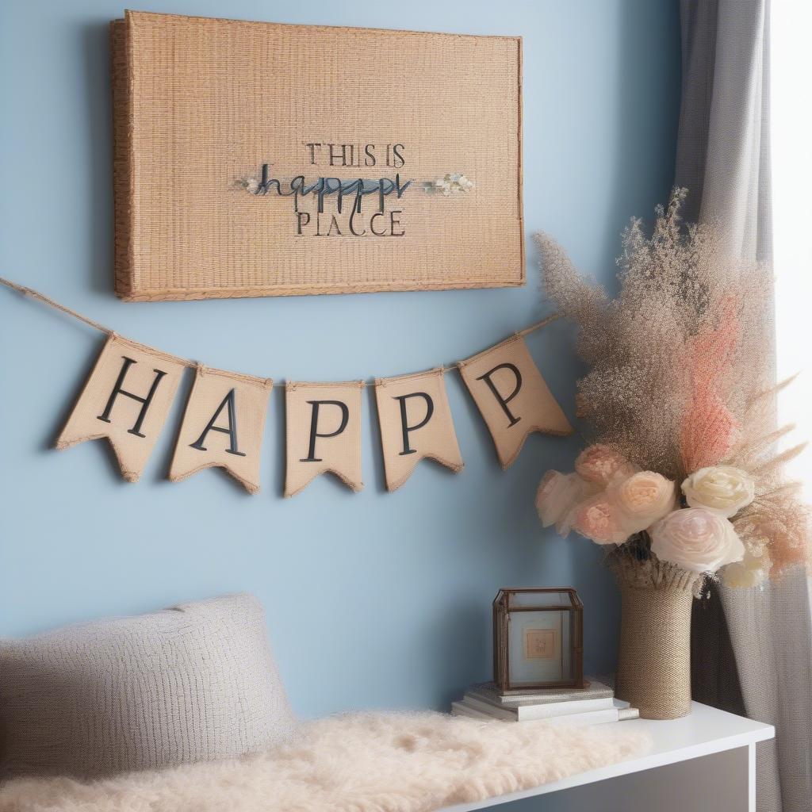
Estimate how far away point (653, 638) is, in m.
1.963
